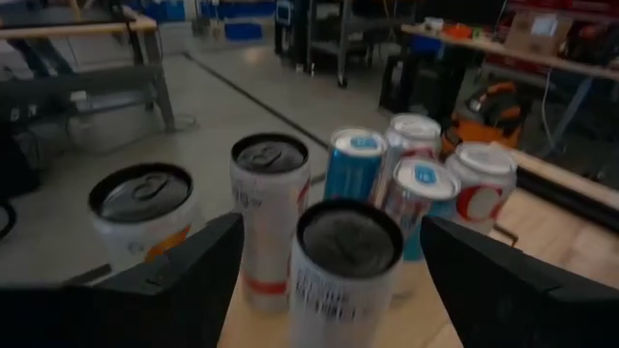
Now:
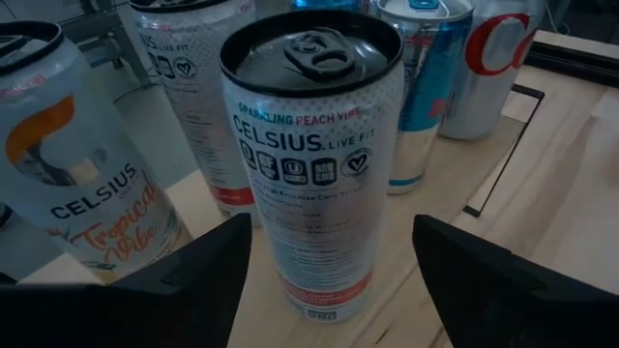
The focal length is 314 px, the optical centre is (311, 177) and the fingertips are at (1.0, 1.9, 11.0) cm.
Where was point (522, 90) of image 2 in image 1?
[502, 231]
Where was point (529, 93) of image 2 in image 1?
[508, 232]
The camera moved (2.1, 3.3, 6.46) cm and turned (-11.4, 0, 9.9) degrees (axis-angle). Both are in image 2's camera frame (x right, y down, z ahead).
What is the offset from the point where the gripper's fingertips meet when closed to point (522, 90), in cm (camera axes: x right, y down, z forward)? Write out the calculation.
Match in image 1: (502, 231)
Lens distortion: small
Without the rotation = (502, 231) rotated by (11.4, 0, -9.9) degrees = (502, 135)
Disparity in y = 135 - 90 = 45 px
Pixels from centre = 135 - 177 = -42 px
Depth = (focal length * move down - pixels from centre * move ahead) / disparity = (314 * 3.3 - (-42) * 6.46) / 45 = (1036.2 - (-271.32)) / 45 = 1307.52 / 45 = 29.1 cm
Right of the camera: about 19.8 cm
Down from the camera: about -8.1 cm
From the fingertips = (right, down, depth) - fingertips = (19.8, -8.1, 29.1) - (1.0, 1.9, 11.0) = (18.8, -10.0, 18.1) cm
Is that point where the fingertips would close? no
